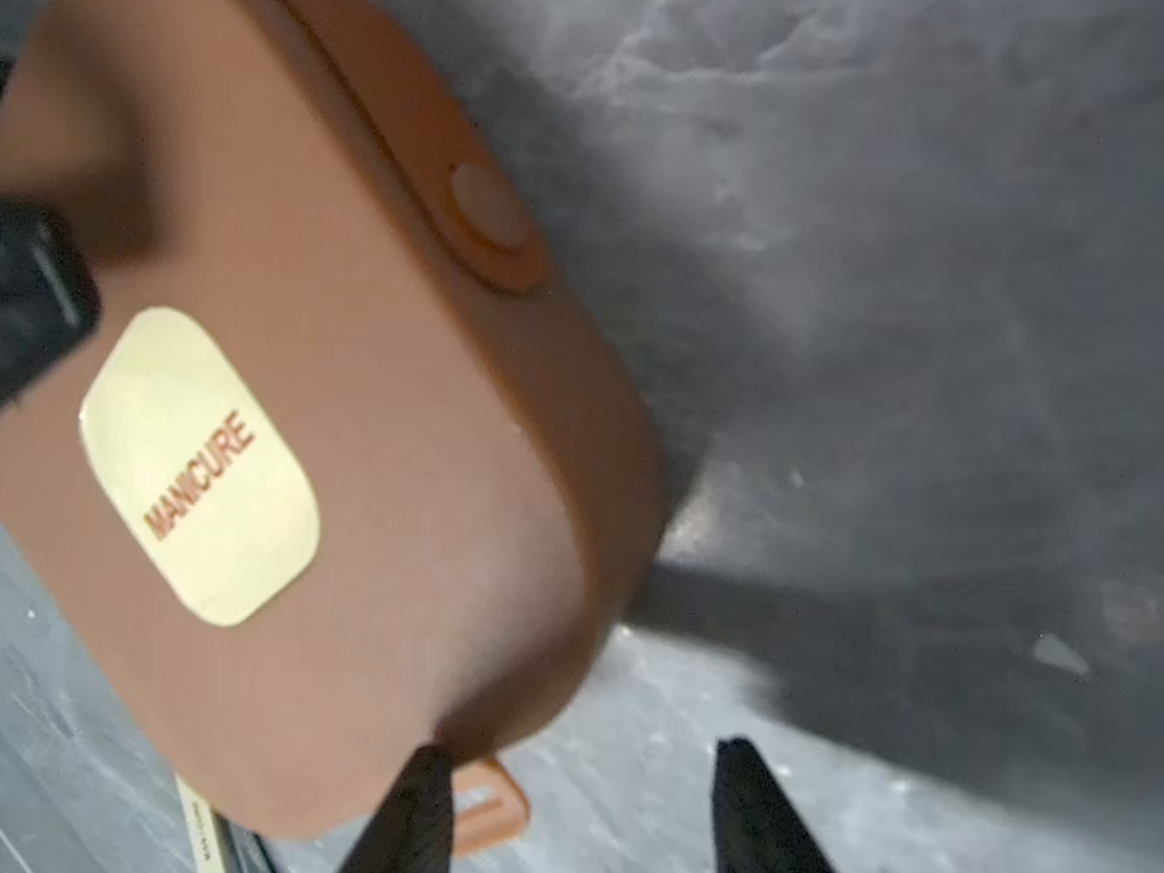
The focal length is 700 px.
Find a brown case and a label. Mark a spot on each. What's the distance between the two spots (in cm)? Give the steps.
Brown case: pixel (253, 150), depth ≈ 8.2 cm
Label: pixel (197, 471), depth ≈ 9.9 cm
Offset across the image ≈ 4.0 cm
Depth offset = 9.9 − 8.2 = 1.7 cm
Distance = √(offset across the image² + depth offset²) = √(4.0² + 1.7²) = 4.3 cm
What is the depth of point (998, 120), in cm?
7.4
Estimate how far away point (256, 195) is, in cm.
8.3
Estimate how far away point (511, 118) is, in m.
0.094
